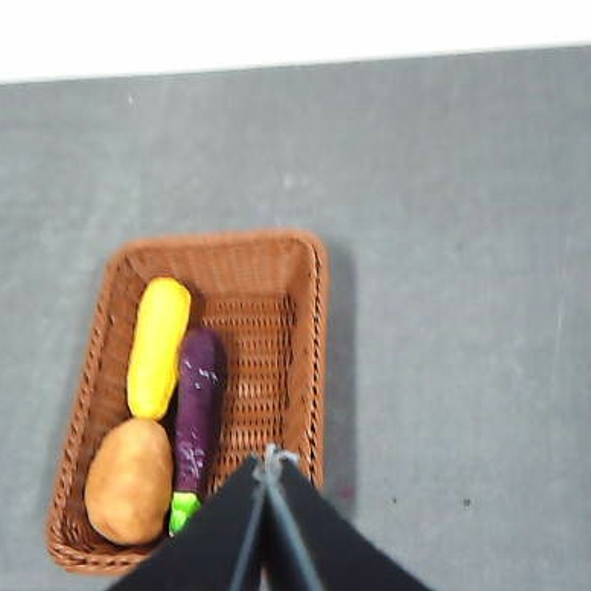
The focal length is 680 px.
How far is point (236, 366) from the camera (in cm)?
59.4
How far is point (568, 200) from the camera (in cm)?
65.0
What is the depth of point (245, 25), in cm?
76.9
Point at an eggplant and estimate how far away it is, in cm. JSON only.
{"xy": [194, 408], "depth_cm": 53.3}
